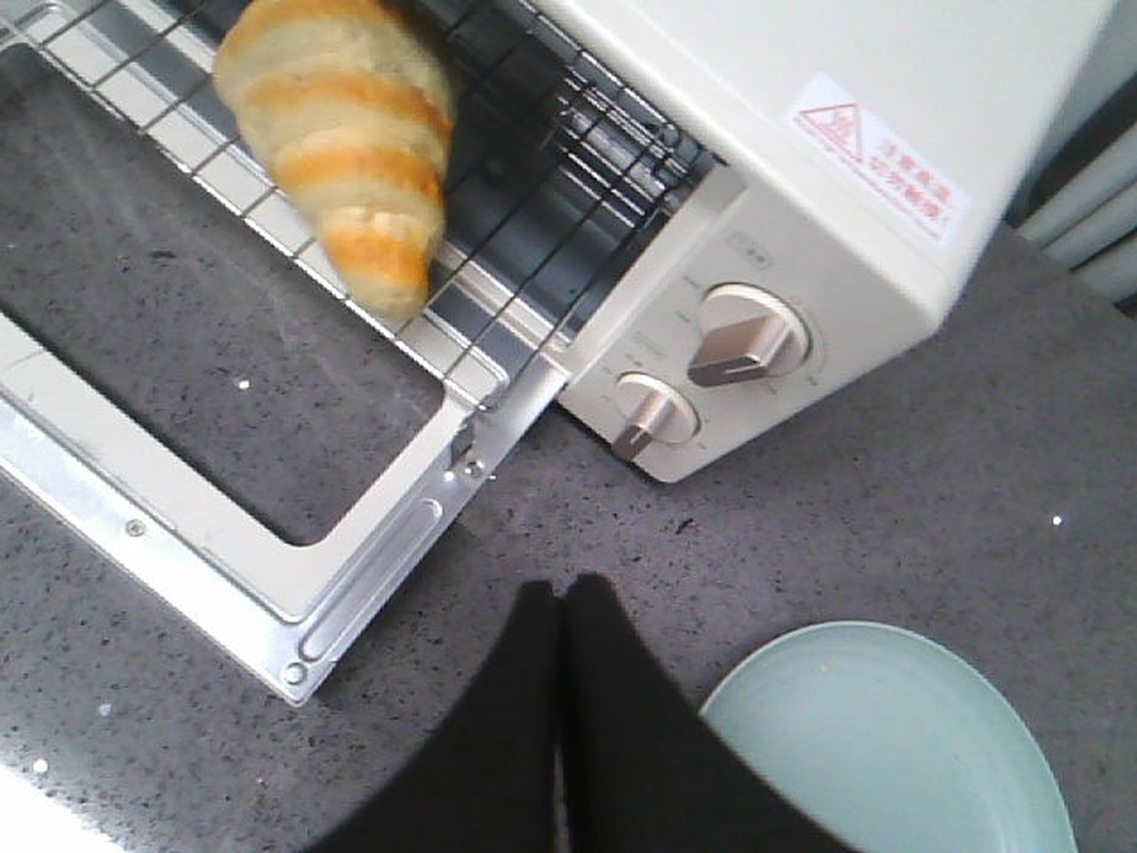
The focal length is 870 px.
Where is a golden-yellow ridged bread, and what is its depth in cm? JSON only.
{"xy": [338, 89], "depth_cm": 28.6}
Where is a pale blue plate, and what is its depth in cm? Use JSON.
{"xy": [874, 729], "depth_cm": 39.9}
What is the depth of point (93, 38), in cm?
35.3
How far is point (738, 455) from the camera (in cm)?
43.3
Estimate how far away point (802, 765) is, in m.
0.383
